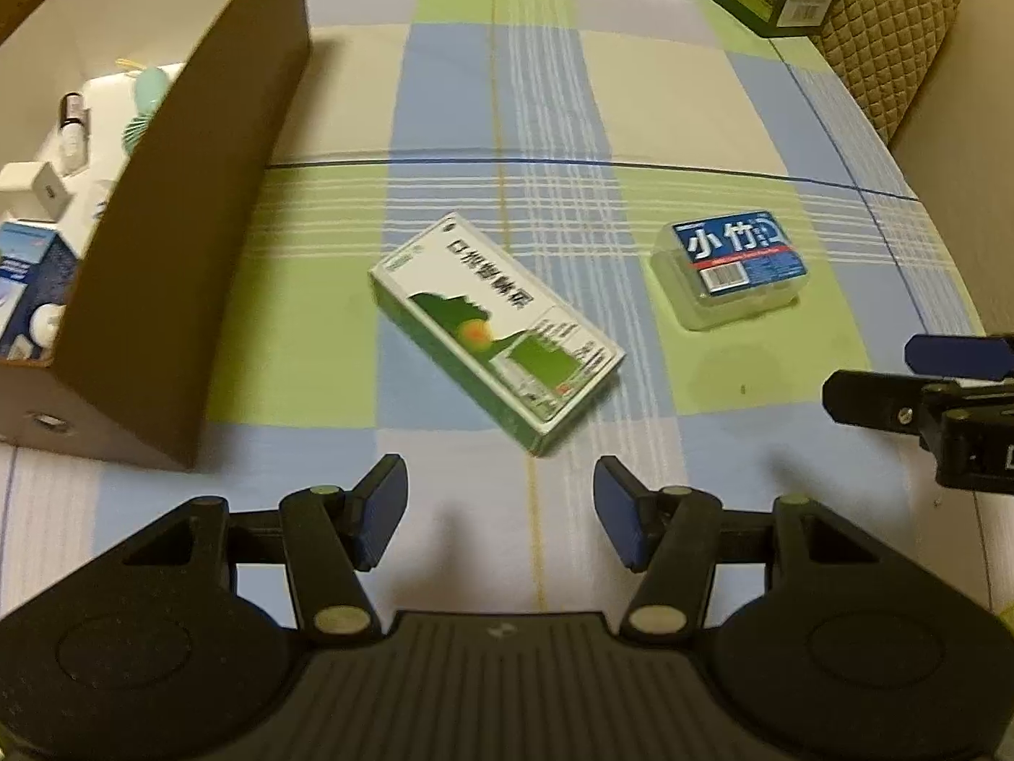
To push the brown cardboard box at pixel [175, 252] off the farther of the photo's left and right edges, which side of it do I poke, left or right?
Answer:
left
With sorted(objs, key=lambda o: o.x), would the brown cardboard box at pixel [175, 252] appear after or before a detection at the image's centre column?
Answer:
before
